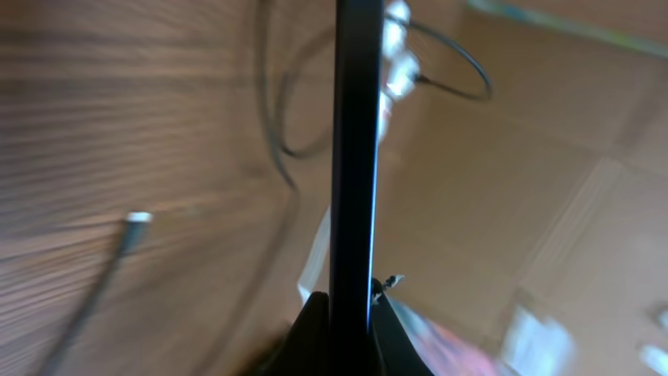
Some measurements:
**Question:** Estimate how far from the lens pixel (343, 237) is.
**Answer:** It's 7.5 centimetres away.

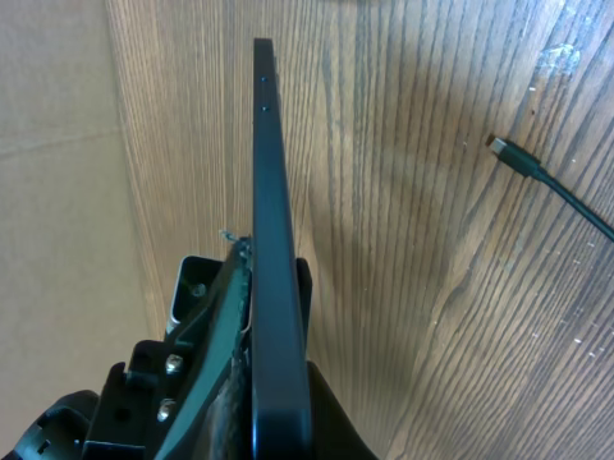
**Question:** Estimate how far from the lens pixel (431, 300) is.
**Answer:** It's 31.1 centimetres away.

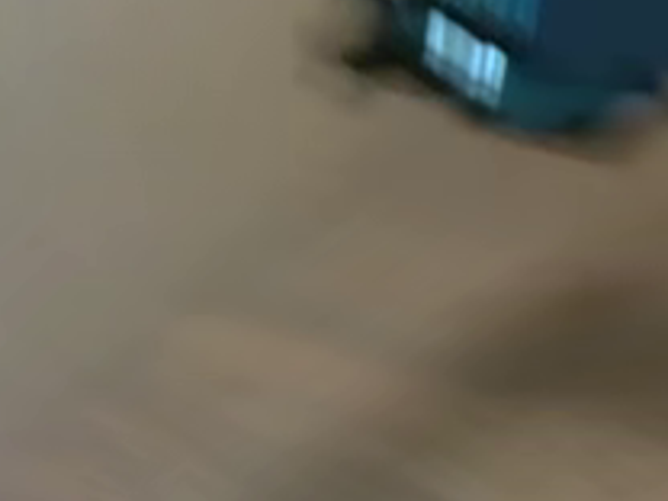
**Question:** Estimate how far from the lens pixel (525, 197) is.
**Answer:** It's 83.5 centimetres away.

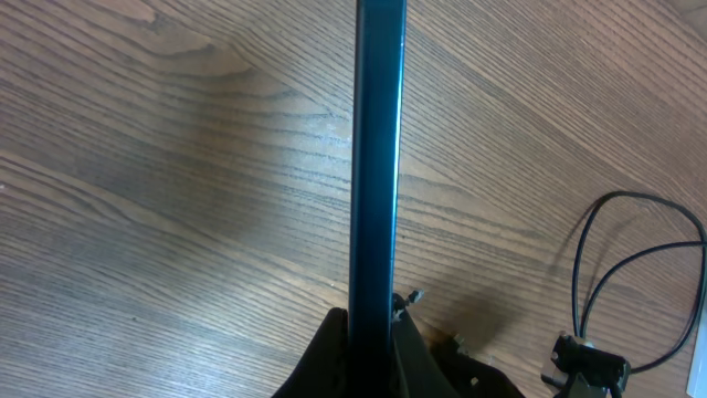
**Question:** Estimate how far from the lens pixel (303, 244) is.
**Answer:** It's 28.9 centimetres away.

